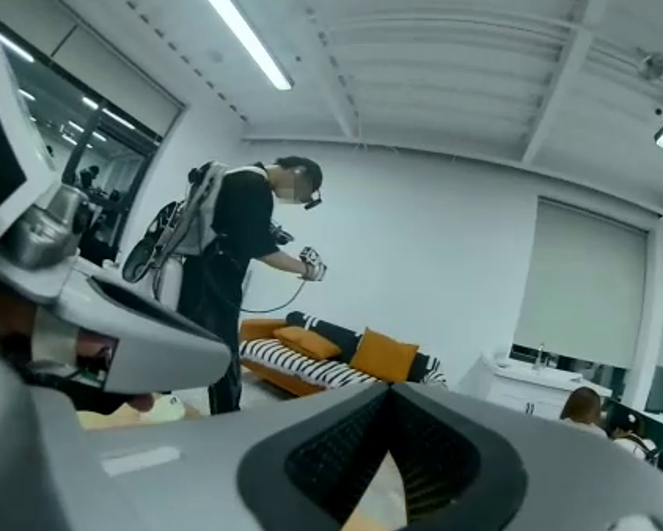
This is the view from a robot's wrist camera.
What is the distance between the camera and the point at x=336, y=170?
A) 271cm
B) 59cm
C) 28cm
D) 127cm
A)
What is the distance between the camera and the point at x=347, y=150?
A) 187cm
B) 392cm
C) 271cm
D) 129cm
C)
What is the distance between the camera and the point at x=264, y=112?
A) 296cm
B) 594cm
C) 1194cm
A)
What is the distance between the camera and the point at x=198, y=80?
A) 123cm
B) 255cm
B)
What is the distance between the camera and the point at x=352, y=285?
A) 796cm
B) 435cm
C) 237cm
C)
